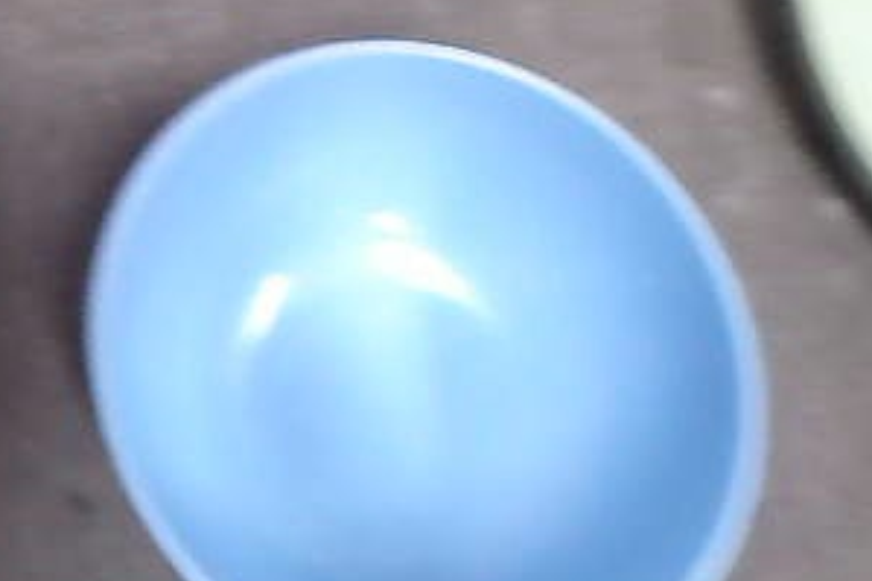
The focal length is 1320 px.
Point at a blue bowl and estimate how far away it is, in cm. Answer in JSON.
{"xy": [427, 354], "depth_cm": 31.2}
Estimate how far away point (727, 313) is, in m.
0.291
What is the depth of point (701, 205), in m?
0.357
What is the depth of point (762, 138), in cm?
36.8
